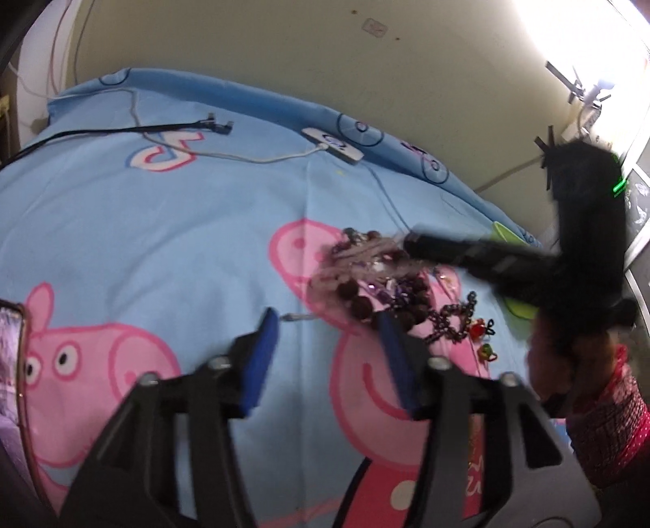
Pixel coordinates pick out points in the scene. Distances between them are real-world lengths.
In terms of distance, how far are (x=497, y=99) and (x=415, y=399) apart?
0.516 m

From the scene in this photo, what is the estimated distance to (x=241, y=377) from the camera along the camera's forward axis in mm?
71

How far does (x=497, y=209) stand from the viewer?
476 millimetres

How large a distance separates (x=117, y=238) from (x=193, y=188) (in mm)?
80

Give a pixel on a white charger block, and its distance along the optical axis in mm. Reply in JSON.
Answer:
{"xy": [333, 144], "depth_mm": 343}

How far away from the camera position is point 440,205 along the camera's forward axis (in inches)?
15.80

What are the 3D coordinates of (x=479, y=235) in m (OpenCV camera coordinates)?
(0.284, -0.041, 0.408)

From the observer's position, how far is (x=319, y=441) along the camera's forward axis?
11.1 centimetres

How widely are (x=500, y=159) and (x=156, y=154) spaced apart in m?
0.603

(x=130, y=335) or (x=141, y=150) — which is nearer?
(x=130, y=335)

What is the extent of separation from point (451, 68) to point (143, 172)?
45.7cm

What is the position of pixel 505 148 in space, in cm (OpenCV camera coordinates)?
(38.0, -23.3, 39.8)

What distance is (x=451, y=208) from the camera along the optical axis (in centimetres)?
41.5

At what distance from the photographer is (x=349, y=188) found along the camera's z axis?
0.292 metres

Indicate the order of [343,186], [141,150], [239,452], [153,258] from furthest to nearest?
[343,186] > [141,150] > [153,258] > [239,452]

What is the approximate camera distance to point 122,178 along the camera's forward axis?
6.15 inches

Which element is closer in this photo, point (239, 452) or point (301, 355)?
point (239, 452)

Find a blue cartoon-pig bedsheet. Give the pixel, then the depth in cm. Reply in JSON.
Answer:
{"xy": [163, 244], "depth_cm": 14.4}

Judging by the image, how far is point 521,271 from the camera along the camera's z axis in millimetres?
98

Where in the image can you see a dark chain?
[451,321]
